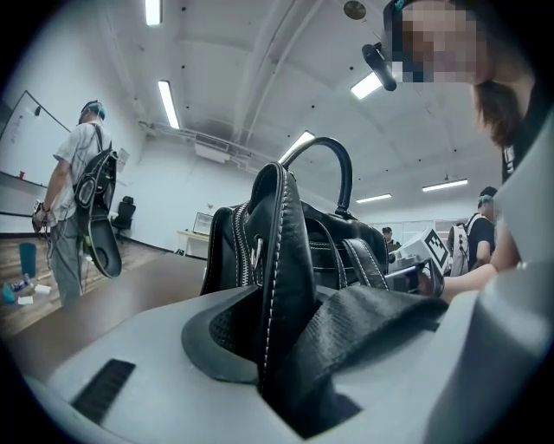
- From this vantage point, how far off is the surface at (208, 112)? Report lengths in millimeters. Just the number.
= 2277
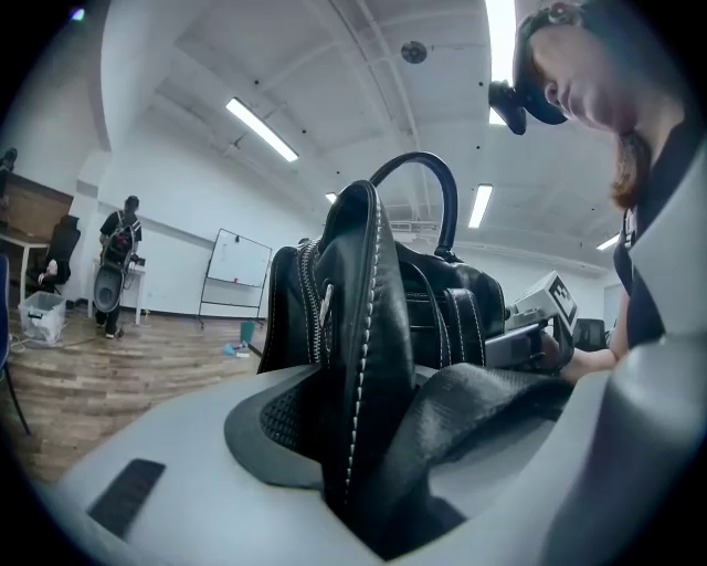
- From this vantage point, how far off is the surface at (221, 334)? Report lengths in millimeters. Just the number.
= 2150
